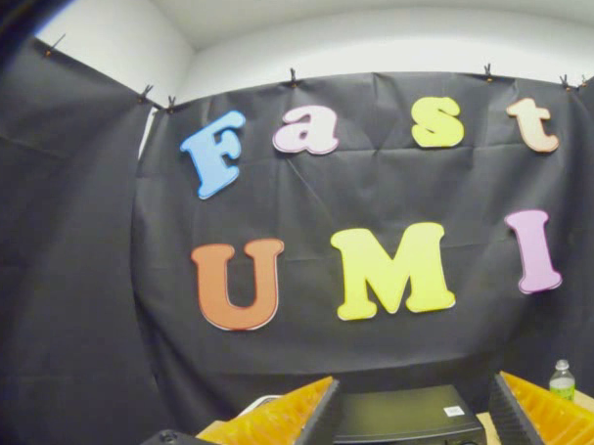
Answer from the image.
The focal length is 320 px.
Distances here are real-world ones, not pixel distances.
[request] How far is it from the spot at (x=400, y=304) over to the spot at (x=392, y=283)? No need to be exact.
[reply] 3 inches
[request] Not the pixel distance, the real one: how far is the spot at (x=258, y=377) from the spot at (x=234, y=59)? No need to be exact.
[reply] 69 inches
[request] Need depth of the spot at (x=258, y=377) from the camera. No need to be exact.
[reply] 33 inches
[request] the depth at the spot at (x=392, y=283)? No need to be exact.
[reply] 35 inches
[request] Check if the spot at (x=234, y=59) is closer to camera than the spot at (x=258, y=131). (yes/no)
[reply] no
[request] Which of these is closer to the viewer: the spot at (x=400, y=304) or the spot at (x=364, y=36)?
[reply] the spot at (x=400, y=304)
